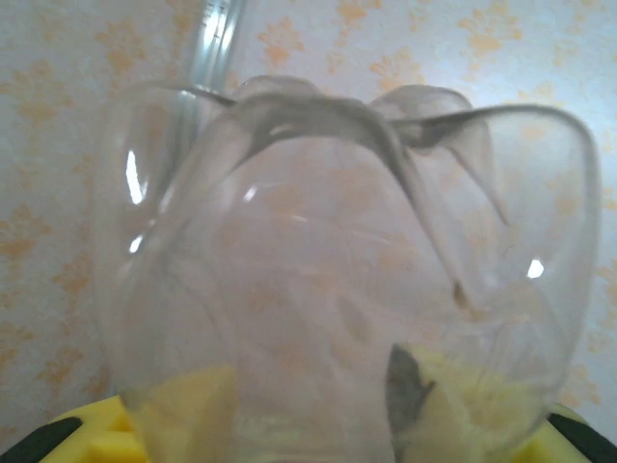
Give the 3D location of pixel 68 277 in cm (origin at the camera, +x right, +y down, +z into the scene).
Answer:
(-25.7, 4.9, 41.1)

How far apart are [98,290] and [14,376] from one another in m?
0.114

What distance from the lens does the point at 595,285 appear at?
375mm

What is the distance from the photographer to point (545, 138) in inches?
14.40

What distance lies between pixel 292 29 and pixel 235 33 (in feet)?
0.239

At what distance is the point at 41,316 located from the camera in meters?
0.398

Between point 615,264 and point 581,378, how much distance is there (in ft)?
0.403

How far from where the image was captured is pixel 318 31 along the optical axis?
430mm

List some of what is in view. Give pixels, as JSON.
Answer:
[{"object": "clear thin-walled plastic bottle", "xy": [328, 241]}]

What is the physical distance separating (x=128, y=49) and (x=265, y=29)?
0.162 meters

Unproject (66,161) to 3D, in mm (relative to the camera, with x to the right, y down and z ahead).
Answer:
(-225, -67, 355)

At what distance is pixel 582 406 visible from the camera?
39.1cm

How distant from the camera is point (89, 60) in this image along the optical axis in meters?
0.338

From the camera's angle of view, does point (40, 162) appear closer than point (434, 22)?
Yes

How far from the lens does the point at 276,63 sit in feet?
1.481

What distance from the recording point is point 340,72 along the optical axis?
1.407ft

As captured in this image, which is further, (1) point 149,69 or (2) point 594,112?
(1) point 149,69

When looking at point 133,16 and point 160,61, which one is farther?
point 160,61
